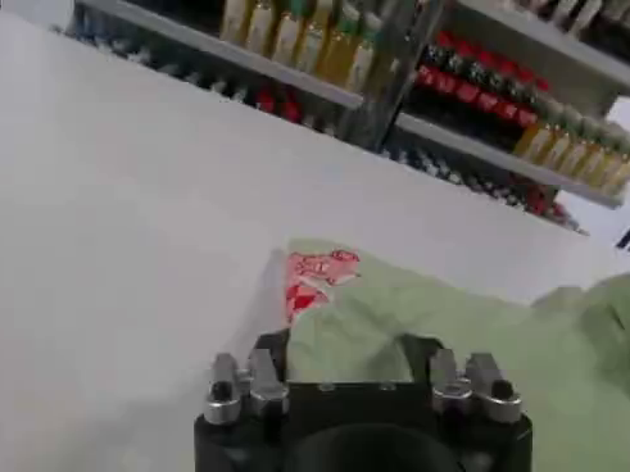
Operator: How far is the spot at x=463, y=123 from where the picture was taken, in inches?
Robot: Around 51.4 in
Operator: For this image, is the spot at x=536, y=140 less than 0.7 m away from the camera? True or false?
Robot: False
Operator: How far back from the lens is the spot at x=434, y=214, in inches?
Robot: Around 18.7 in
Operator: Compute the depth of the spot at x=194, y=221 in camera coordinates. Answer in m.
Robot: Around 0.291 m
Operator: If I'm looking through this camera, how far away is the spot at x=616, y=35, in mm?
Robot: Around 1220 mm
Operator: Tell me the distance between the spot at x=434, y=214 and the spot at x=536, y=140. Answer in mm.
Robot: Around 1051 mm
